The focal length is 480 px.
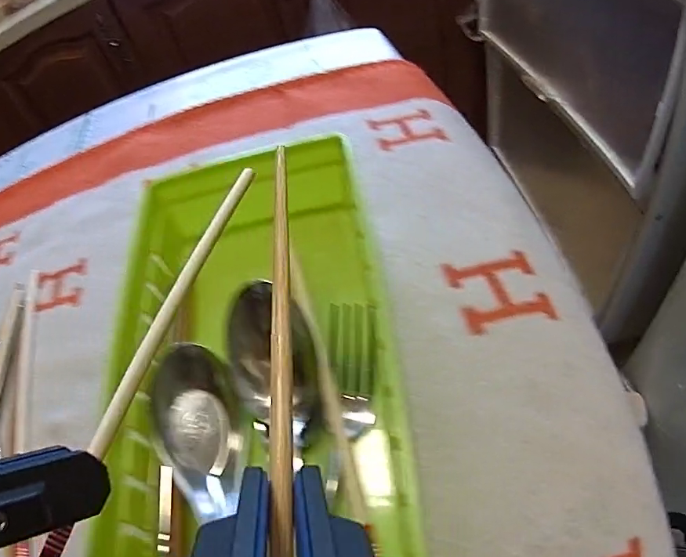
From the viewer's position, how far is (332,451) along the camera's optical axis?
185 millimetres

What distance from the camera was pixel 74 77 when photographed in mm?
858

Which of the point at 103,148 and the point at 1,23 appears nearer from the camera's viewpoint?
the point at 103,148

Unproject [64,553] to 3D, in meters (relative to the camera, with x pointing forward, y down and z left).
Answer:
(0.172, 0.129, 0.131)

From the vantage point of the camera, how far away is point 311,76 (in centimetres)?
40.3

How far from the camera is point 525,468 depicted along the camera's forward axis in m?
0.174

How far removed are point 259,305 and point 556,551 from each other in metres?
0.161

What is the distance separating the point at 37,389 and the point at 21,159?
1.183 ft

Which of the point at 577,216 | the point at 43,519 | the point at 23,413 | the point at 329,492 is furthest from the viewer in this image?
the point at 577,216

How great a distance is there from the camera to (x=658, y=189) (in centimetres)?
52.8

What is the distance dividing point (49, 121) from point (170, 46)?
330 millimetres

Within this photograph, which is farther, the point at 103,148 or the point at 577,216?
the point at 577,216

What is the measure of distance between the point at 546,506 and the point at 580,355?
0.238 feet

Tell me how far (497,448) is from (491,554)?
4.4 cm

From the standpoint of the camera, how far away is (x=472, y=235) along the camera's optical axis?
10.08 inches

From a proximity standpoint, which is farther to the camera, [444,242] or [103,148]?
[103,148]

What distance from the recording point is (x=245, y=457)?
0.186m

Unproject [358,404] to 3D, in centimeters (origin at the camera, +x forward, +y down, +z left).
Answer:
(19.7, 5.3, -0.7)

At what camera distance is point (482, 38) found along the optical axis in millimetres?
948

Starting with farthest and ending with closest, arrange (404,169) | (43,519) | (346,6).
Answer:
1. (346,6)
2. (404,169)
3. (43,519)

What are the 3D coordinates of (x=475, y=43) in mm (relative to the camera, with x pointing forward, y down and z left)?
(989, -549, -316)

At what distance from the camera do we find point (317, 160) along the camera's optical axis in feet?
0.864

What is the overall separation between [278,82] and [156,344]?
1.082ft
